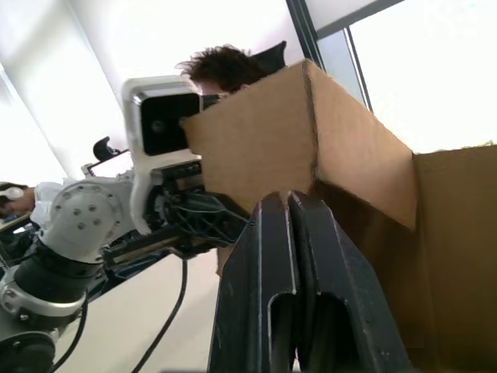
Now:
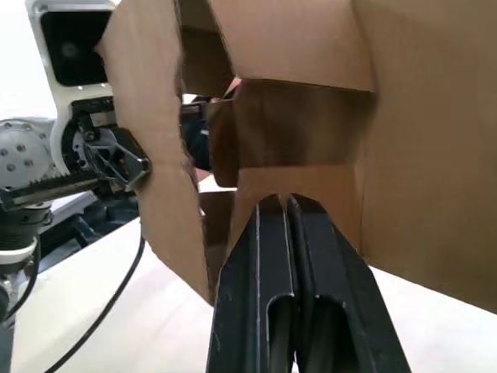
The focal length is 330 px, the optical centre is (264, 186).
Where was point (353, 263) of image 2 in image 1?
on the gripper
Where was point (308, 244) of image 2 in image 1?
on the gripper
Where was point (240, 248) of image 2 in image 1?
on the gripper
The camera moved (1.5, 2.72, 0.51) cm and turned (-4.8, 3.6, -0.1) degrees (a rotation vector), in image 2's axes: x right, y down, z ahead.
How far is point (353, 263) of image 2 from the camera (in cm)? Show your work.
Same point in image 1: it moves with the camera, so can't triangulate
Estimated depth: about 6.7 cm
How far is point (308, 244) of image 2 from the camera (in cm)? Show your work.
Same point in image 1: it moves with the camera, so can't triangulate
Estimated depth: about 6.9 cm
